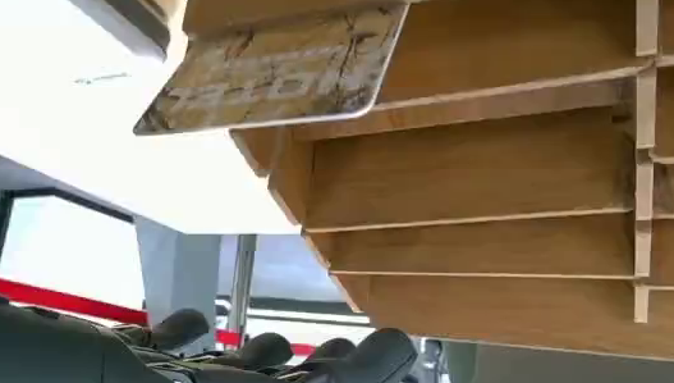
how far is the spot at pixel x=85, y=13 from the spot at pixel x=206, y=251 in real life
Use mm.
1434 mm

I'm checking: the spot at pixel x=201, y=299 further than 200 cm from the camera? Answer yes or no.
no

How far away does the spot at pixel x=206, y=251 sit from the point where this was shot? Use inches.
63.3 in

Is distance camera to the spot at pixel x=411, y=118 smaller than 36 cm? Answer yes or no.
yes

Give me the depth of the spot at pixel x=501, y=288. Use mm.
217 mm

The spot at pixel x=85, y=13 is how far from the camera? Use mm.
226 mm

